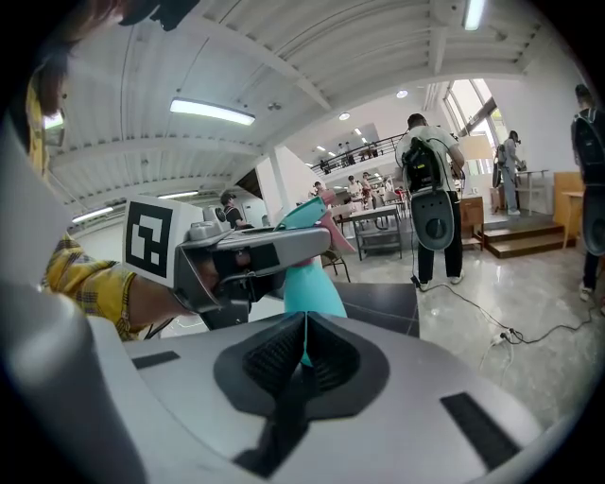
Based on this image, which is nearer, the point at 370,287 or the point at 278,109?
the point at 370,287

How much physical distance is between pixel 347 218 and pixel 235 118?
2.85 m

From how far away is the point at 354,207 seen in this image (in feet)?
9.41

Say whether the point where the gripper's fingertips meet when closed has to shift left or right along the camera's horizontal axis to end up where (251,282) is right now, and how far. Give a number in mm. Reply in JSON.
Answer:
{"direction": "left", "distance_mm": 53}

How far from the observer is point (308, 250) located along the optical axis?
0.13 metres

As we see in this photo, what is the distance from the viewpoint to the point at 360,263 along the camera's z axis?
7.411 ft

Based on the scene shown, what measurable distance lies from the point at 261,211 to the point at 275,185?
2.26 m

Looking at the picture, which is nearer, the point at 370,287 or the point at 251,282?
the point at 251,282

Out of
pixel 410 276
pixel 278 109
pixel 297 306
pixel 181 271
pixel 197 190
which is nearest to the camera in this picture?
pixel 181 271

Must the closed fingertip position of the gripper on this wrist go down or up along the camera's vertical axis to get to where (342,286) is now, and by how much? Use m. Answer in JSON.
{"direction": "down", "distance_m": 0.061}

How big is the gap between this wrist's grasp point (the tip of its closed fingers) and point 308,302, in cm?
4.3

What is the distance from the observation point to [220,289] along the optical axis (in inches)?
4.84

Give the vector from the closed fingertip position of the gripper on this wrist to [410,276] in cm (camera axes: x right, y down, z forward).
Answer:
(127.2, 36.5, 134.4)

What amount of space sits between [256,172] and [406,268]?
414.2cm

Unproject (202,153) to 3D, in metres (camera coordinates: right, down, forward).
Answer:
(-2.261, -1.955, 2.481)

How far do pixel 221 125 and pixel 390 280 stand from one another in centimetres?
360.4

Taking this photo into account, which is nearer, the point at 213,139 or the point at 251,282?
the point at 251,282

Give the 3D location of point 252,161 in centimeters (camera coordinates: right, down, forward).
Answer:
(-137.6, -214.1, 339.2)

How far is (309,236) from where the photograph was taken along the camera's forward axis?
12.8 centimetres

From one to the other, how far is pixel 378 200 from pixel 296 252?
3.50m

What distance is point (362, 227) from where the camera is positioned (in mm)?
2578

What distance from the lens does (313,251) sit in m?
0.13

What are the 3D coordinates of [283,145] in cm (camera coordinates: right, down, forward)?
(-49.9, -224.6, 294.0)

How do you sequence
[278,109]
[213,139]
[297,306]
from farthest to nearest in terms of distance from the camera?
[213,139] > [278,109] > [297,306]

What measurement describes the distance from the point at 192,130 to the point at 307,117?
2.14 m

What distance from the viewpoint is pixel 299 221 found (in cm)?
15.4

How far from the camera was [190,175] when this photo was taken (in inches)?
123.61
